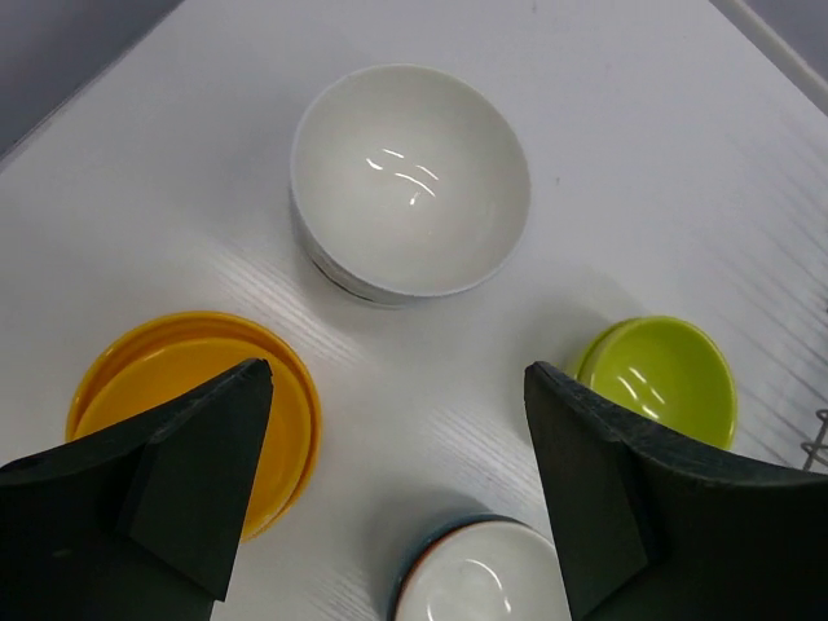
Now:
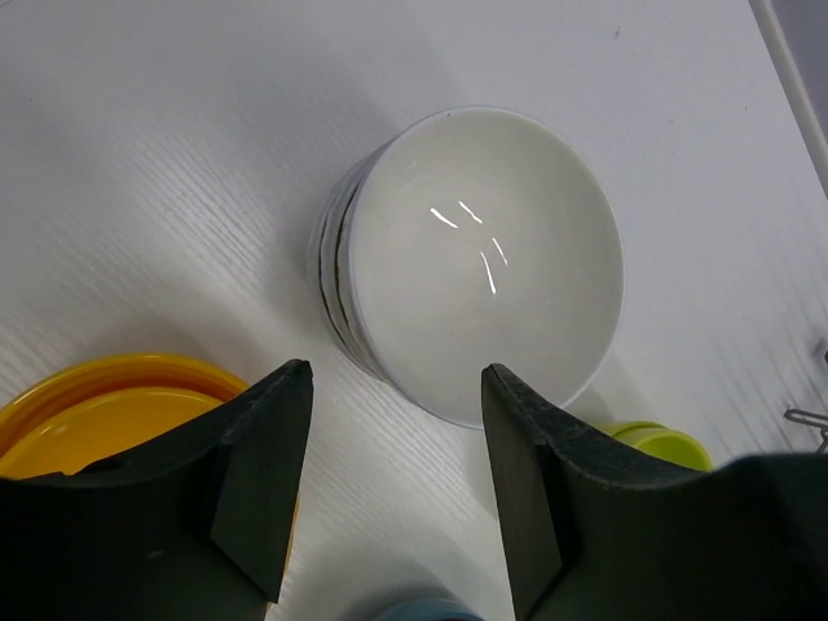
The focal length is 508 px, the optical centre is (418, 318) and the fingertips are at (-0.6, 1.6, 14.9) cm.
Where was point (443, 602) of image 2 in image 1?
[489, 525]
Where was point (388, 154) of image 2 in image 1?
[306, 119]
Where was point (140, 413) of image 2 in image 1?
[180, 363]
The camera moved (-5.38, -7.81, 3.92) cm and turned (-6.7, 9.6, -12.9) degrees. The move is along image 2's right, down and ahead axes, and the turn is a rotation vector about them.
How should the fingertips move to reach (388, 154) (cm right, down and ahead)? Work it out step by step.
Match in image 1: (306, 119)
Lens distortion: small
Without the rotation = (306, 119) rotated by (6.7, -9.6, 12.9) degrees = (264, 3)
Disparity in y = 3 - 154 = -151 px
Pixels from centre = 3 - 318 = -315 px
Depth = (focal length * move down - pixels from centre * move ahead) / disparity = (508 * (-7.81) - (-315) * 3.92) / (-151) = (-3967.48 - (-1234.8)) / (-151) = -2732.68 / (-151) = 18.1 cm
Right of the camera = (x - centre x) * depth / focal length = (388 - 418) * 18.1 / 508 = -1.1 cm
Down from the camera = (y - centre y) * depth / focal length = (154 - 318) * 18.1 / 508 = -5.8 cm
From the fingertips = (right, down, depth) - fingertips = (-1.1, -5.8, 18.1) - (-0.6, 1.6, 14.9) = (-0.5, -7.4, 3.2) cm
Would the fingertips close on that exact spot? no
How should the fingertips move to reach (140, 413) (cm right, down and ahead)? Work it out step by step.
Match in image 1: (180, 363)
Lens distortion: small
Without the rotation = (180, 363) rotated by (6.7, -9.6, 12.9) degrees = (68, 235)
Disparity in y = 235 - 413 = -178 px
Pixels from centre = 235 - 318 = -83 px
Depth = (focal length * move down - pixels from centre * move ahead) / disparity = (508 * (-7.81) - (-83) * 3.92) / (-178) = (-3967.48 - (-325.36)) / (-178) = -3642.12 / (-178) = 20.5 cm
Right of the camera ~ -11.4 cm
Down from the camera ~ 3.9 cm
From the fingertips = (right, down, depth) - fingertips = (-11.4, 3.9, 20.5) - (-0.6, 1.6, 14.9) = (-10.8, 2.3, 5.6) cm
Would the fingertips close on that exact spot? no
